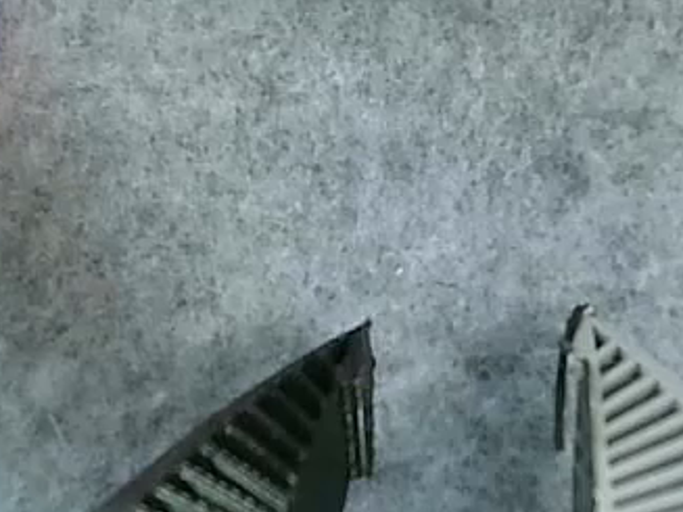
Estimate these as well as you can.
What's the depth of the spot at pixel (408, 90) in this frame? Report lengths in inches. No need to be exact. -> 5 inches
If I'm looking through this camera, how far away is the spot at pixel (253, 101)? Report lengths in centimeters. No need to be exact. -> 15 centimeters
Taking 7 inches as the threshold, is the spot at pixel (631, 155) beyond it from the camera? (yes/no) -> no
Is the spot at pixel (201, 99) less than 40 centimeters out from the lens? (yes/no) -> yes
